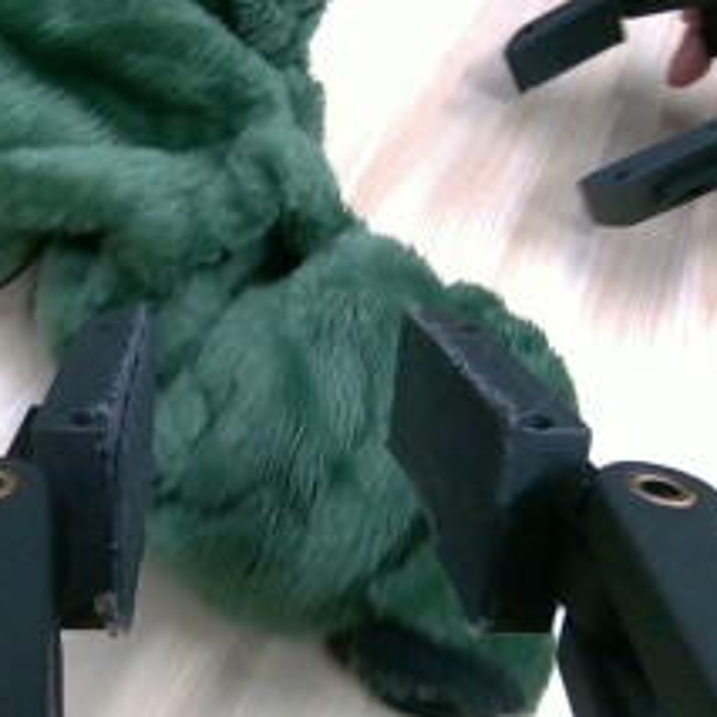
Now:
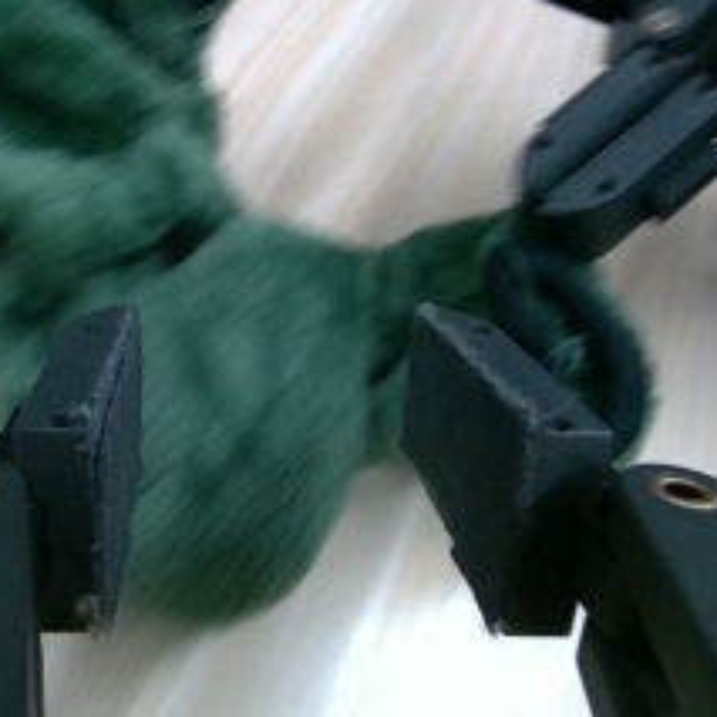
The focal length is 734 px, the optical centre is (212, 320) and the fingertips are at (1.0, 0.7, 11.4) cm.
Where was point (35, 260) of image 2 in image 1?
[136, 255]
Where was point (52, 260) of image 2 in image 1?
[153, 255]
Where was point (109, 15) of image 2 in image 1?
[215, 3]
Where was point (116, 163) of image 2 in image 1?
[219, 155]
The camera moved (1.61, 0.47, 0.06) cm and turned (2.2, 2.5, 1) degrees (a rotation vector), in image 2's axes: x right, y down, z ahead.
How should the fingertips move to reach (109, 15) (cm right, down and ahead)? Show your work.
In image 1: (215, 3)
Lens distortion: small
Corrected for the turn = (215, 3) rotated by (-2.2, -2.5, -1) degrees = (178, 36)
Parallax in x = 178 - 109 = 69 px
Pixels from centre = 178 - 212 = -34 px
Depth = (focal length · move right - pixels from centre · move ahead) / parallax = (734 · 1.61 - (-34) · 0.06) / 69 = (1181.74 - (-2.04)) / 69 = 1183.78 / 69 = 17.2 cm
Right of the camera = (x - centre x) · depth / focal length = (109 - 212) · 17.2 / 734 = -2.4 cm
Down from the camera = (y - centre y) · depth / focal length = (15 - 320) · 17.2 / 734 = -7.1 cm
From the fingertips = (right, down, depth) - fingertips = (-2.4, -7.1, 17.2) - (1.0, 0.7, 11.4) = (-3.4, -7.8, 5.8) cm
Between the fingers? no
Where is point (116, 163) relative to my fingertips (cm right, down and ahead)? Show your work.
In image 1: (219, 155)
Lens distortion: small
Corrected for the turn = (219, 155) rotated by (-2.2, -2.5, -1) degrees = (184, 184)
Parallax in x = 184 - 116 = 68 px
Pixels from centre = 184 - 212 = -28 px
Depth = (focal length · move right - pixels from centre · move ahead) / parallax = (734 · 1.61 - (-28) · 0.06) / 68 = (1181.74 - (-1.68)) / 68 = 1183.42 / 68 = 17.4 cm
Right of the camera = (x - centre x) · depth / focal length = (116 - 212) · 17.4 / 734 = -2.3 cm
Down from the camera = (y - centre y) · depth / focal length = (163 - 320) · 17.4 / 734 = -3.7 cm
From the fingertips = (right, down, depth) - fingertips = (-2.3, -3.7, 17.4) - (1.0, 0.7, 11.4) = (-3.3, -4.4, 6.0) cm
Between the fingers? no
